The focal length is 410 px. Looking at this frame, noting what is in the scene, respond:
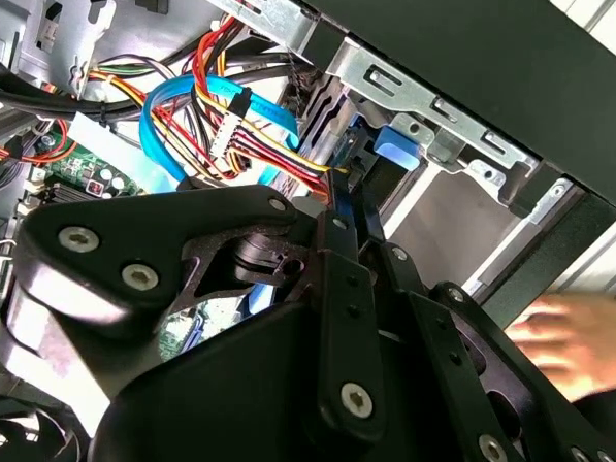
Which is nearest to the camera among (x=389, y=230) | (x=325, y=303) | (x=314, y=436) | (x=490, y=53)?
(x=314, y=436)

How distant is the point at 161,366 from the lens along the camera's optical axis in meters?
0.07

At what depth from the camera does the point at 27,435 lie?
0.33 m

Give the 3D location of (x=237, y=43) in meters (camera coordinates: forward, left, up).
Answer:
(0.211, 0.036, 0.097)

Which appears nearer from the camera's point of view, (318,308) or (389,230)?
(318,308)

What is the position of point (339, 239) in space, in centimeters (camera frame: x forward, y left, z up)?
(11.2, -0.9, -0.2)

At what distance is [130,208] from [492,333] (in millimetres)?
96

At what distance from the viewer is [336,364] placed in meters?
0.07

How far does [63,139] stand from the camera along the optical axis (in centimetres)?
26.4

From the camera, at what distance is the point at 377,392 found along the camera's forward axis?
0.223 ft

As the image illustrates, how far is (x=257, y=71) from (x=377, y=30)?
10.8 centimetres

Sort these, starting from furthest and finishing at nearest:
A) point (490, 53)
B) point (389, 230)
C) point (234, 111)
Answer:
1. point (389, 230)
2. point (234, 111)
3. point (490, 53)

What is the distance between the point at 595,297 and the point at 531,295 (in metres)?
0.29

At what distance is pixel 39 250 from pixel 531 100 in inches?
5.39

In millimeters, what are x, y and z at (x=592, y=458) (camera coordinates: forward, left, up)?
(79, -57, -45)

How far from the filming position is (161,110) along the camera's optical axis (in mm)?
218

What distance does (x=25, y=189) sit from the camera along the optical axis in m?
0.30

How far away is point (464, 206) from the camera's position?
22.5 cm

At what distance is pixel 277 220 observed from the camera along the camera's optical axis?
10.7cm

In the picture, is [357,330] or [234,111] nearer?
[357,330]

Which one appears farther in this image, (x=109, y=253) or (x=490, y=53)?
(x=490, y=53)

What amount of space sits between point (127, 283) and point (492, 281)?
0.14 m

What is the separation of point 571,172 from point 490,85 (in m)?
0.05
